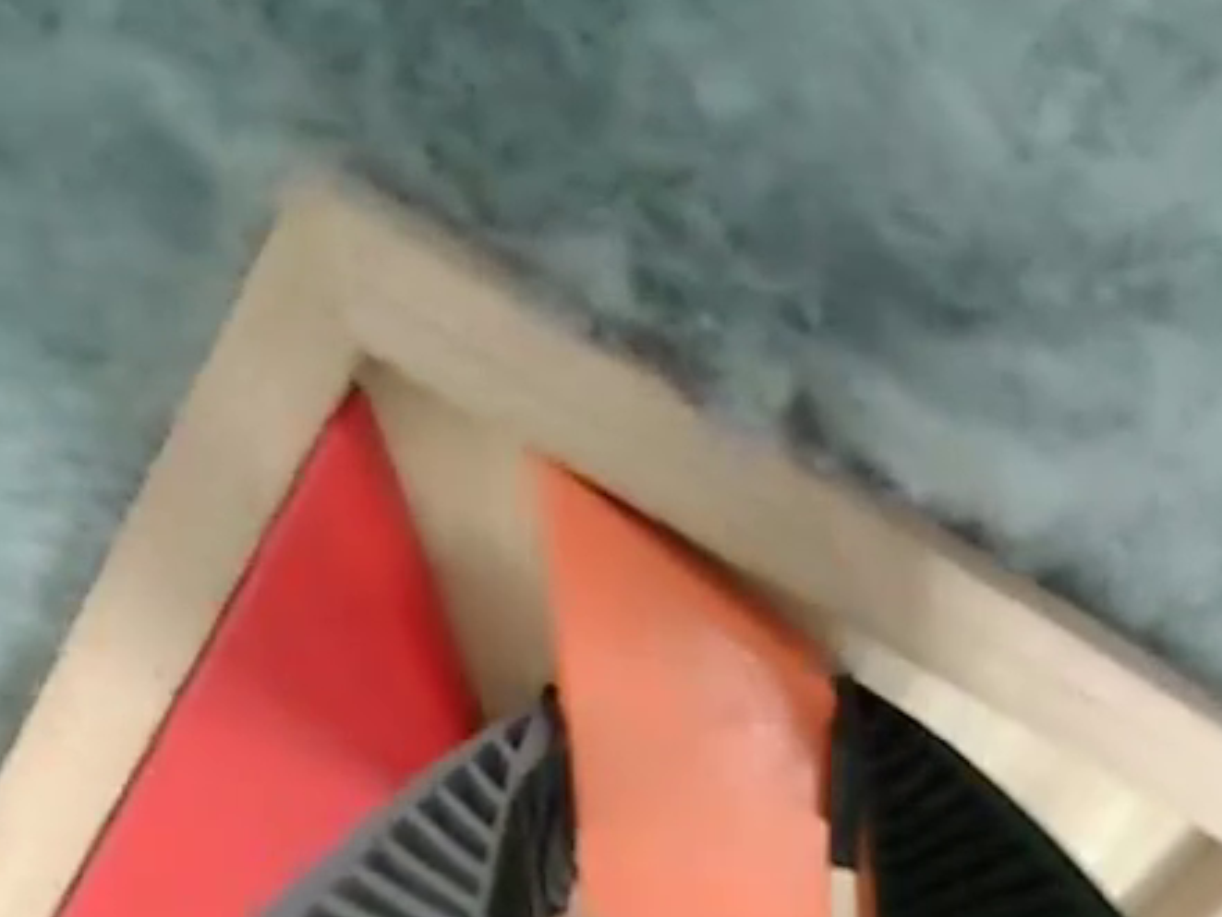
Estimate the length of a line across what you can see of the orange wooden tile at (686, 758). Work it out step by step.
Physical span ≈ 2.3 cm
Endpoints: (577, 769), (828, 745)
Span in the image = √((828 - 577)² + (769 - 745)²) = 252 px
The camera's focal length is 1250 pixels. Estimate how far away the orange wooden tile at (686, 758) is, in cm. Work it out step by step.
Depth = focal length × physical span / span in the image = 1250 × 2.3 / 252 = 11.4 cm
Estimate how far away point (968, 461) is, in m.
0.112
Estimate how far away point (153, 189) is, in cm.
9.5
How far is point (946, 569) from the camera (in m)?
0.110
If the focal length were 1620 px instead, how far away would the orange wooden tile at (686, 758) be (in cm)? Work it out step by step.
Depth = focal length × physical span / span in the image = 1620 × 2.3 / 252 = 14.8 cm
